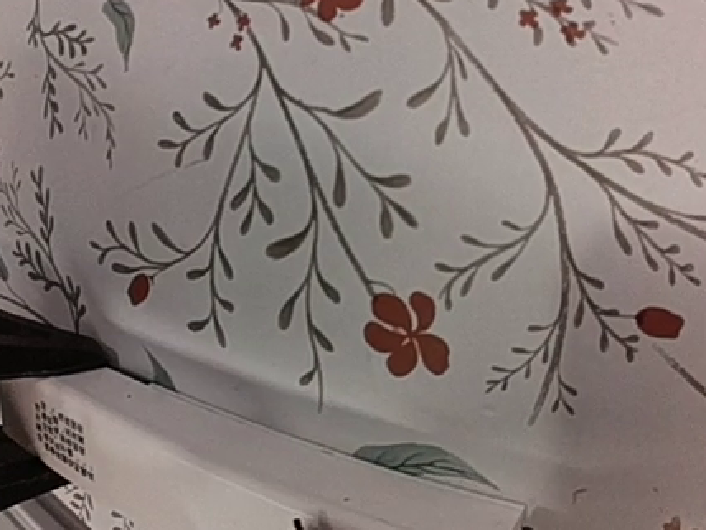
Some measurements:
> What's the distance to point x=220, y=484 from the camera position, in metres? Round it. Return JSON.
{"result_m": 0.10}
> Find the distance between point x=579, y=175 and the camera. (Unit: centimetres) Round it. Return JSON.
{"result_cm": 9}
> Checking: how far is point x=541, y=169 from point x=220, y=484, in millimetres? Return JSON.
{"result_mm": 86}
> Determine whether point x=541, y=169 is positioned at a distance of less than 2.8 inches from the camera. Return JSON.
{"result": false}
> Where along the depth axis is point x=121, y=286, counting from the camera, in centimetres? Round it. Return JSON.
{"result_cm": 15}
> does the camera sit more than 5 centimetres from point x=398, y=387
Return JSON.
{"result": true}
